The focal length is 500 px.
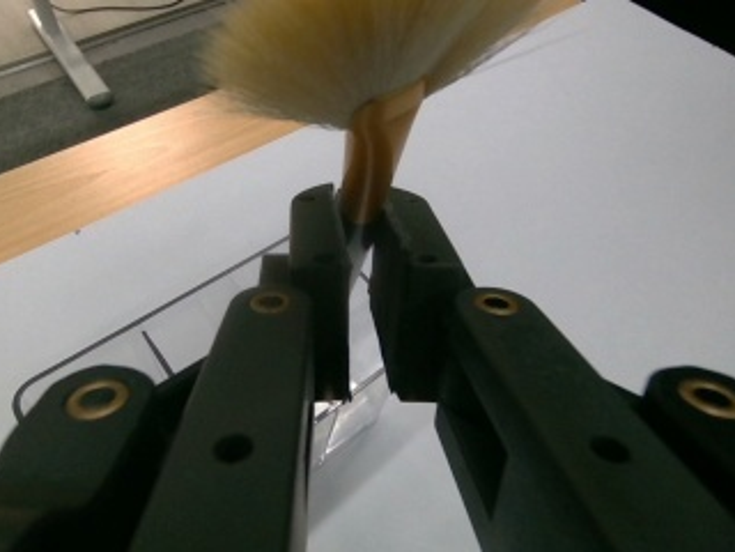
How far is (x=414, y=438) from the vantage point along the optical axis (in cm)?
25.9

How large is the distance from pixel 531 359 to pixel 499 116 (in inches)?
15.39

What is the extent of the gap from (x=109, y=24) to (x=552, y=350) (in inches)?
75.06

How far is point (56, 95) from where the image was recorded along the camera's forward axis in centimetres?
135.3

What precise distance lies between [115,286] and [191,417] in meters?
0.261

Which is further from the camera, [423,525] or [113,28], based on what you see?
[113,28]

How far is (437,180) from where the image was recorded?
37.0 centimetres

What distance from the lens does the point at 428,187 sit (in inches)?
14.36

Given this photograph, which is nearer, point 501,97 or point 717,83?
point 501,97

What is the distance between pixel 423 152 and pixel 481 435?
327mm

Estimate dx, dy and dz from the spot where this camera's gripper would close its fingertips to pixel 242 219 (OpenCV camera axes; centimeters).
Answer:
(-7.9, -3.3, 21.9)

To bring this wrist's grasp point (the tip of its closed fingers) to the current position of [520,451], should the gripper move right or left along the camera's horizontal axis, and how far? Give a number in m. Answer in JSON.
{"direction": "right", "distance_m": 0.023}

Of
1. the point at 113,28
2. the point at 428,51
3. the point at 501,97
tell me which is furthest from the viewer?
the point at 113,28

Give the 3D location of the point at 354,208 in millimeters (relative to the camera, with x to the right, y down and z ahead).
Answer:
(-3, -15, 108)

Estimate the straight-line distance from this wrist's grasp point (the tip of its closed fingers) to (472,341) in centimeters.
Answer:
4.1

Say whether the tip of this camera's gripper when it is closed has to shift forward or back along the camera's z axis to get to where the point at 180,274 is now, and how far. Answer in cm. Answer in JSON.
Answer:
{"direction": "forward", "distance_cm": 18.7}

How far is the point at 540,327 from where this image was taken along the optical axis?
3.02 inches

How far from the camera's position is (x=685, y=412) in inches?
2.55

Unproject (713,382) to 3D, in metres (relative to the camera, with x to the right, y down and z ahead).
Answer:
(0.046, 0.014, 0.070)

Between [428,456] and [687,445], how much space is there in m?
0.205

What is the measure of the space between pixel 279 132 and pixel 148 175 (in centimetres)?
11.2

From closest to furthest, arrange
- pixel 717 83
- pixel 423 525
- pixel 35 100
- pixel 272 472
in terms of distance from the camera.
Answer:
pixel 272 472, pixel 423 525, pixel 717 83, pixel 35 100

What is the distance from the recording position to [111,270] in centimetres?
29.0

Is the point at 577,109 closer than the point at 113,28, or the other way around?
the point at 577,109

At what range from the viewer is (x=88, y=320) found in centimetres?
26.9

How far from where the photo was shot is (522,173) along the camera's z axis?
0.385 m

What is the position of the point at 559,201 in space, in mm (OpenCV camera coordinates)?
(138, -54, 373)
